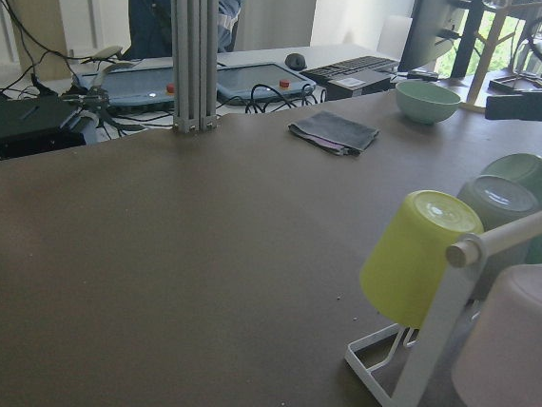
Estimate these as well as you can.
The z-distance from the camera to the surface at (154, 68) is 1198 mm.
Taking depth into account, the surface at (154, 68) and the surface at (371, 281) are 1038 mm apart.
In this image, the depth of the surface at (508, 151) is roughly 816 mm.
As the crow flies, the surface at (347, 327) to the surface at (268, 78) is 965 mm.
